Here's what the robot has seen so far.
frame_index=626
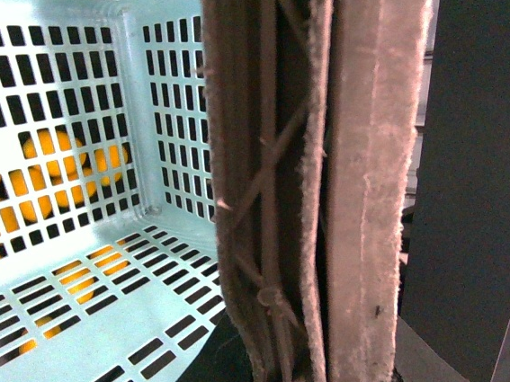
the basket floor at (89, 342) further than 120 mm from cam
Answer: yes
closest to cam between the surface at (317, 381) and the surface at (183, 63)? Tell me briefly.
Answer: That's the surface at (317, 381).
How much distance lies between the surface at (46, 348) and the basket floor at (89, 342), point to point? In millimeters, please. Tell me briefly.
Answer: Roughly 27 mm in a straight line.
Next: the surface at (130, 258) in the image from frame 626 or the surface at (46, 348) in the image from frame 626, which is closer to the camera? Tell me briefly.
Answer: The surface at (46, 348) in the image from frame 626.
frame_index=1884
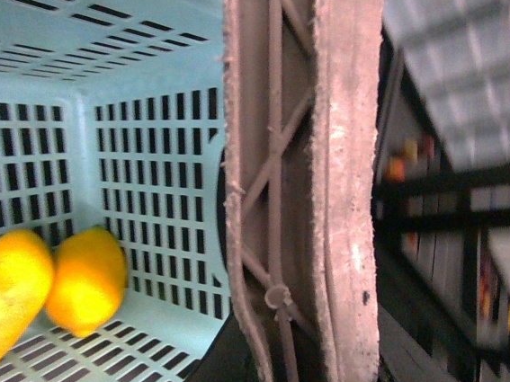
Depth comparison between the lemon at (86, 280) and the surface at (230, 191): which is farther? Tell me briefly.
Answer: The lemon at (86, 280), I'd say.
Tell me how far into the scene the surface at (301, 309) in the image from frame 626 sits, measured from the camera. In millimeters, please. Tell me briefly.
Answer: It's roughly 69 mm from the lens.
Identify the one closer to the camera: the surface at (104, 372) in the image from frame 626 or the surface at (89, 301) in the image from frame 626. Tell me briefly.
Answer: Should be the surface at (104, 372) in the image from frame 626.
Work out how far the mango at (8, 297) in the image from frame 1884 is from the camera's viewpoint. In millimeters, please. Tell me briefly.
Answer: 241 mm.
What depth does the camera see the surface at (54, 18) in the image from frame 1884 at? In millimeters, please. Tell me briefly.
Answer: Around 179 mm.
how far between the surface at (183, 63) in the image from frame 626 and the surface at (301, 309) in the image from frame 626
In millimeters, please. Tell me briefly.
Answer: Straight line: 279 mm.
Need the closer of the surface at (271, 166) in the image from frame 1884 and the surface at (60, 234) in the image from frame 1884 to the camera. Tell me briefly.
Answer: Going with the surface at (271, 166) in the image from frame 1884.
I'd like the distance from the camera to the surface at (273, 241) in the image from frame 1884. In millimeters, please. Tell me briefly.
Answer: It's roughly 69 mm from the lens.
